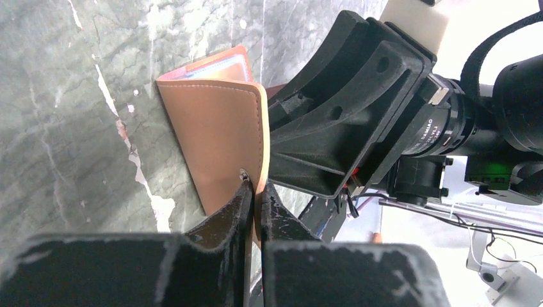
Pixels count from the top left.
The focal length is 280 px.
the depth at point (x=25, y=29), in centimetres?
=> 10.5 cm.
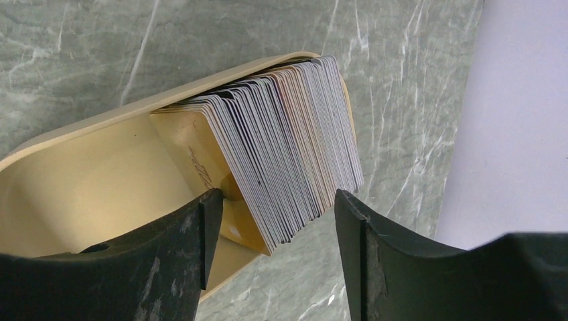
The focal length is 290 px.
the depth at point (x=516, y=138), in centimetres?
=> 37.6 cm.
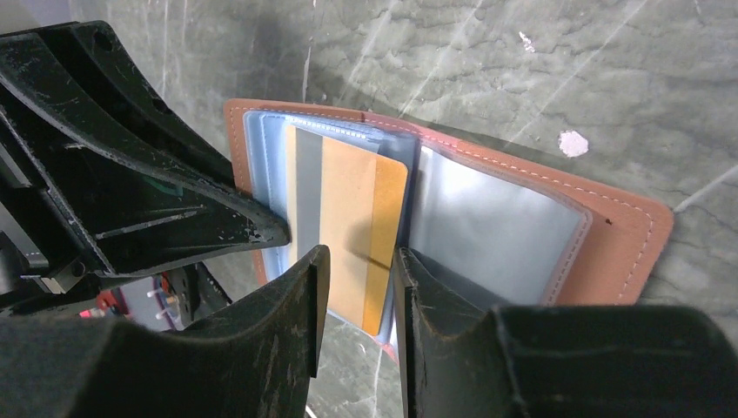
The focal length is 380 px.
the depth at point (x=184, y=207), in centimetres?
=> 16.5 cm.
